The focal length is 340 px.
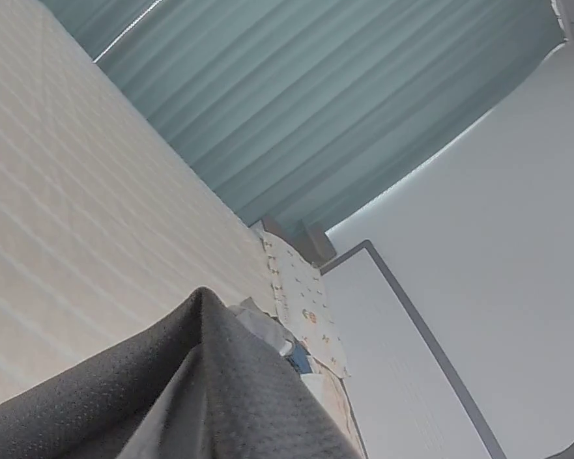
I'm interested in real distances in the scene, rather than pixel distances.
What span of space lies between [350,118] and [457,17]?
903mm

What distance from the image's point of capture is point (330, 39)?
162.1cm

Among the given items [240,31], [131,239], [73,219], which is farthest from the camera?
[240,31]

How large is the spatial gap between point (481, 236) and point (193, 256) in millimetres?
1317

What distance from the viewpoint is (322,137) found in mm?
1924

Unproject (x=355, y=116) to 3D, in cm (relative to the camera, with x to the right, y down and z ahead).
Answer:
(40.8, -64.1, 188.7)

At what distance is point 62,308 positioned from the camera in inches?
18.87

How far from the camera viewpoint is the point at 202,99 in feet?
5.458

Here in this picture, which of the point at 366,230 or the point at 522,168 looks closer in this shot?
the point at 522,168

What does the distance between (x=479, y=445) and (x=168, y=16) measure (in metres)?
2.196

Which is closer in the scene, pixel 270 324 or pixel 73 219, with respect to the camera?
pixel 73 219

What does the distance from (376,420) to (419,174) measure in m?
1.435

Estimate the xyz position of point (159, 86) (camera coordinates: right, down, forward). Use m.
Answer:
(-0.659, -0.744, 1.576)

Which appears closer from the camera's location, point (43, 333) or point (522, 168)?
point (43, 333)

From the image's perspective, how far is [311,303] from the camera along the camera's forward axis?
59.73 inches

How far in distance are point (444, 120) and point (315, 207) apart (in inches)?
39.28

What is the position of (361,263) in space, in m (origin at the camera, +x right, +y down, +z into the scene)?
(0.408, 0.187, 1.867)

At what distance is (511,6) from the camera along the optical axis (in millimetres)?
1689

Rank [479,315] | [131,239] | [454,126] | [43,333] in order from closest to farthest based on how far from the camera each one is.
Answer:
[43,333]
[131,239]
[479,315]
[454,126]

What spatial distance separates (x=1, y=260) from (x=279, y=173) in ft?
5.520

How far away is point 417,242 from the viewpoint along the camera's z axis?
1.762 metres

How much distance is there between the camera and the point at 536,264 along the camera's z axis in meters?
1.287

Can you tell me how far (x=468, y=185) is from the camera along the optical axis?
1792mm
